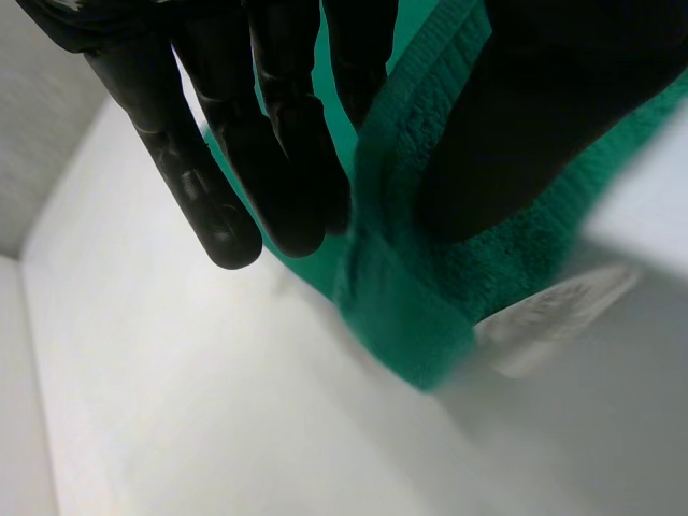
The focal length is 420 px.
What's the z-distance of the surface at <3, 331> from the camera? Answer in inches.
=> 18.8 inches
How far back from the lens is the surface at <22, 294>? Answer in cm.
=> 56.4 centimetres
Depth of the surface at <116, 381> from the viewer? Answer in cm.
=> 33.1 centimetres
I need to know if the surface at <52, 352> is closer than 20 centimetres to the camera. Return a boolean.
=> False
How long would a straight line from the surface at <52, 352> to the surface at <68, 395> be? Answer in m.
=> 0.087 metres
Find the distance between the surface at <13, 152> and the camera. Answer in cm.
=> 59.7 centimetres
